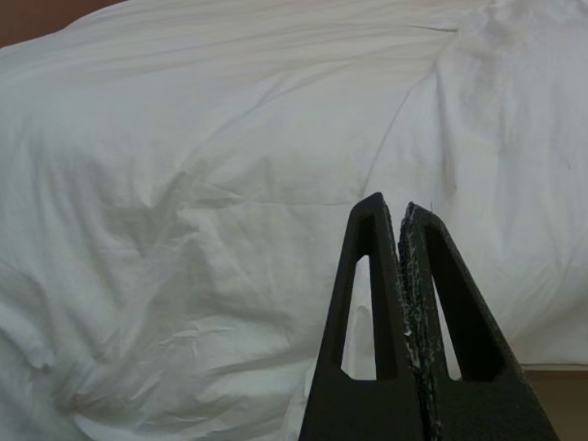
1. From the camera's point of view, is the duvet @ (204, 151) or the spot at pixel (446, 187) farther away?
For the spot at pixel (446, 187) versus the duvet @ (204, 151), the deeper object is the duvet @ (204, 151).
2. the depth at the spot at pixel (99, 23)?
The distance from the camera to the spot at pixel (99, 23) is 904 millimetres.
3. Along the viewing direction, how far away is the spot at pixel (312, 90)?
The distance from the camera to the spot at pixel (312, 90) comes out to 583 millimetres.
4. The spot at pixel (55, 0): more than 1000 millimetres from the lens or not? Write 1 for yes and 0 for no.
1
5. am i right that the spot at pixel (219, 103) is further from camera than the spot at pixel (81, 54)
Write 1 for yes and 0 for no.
0
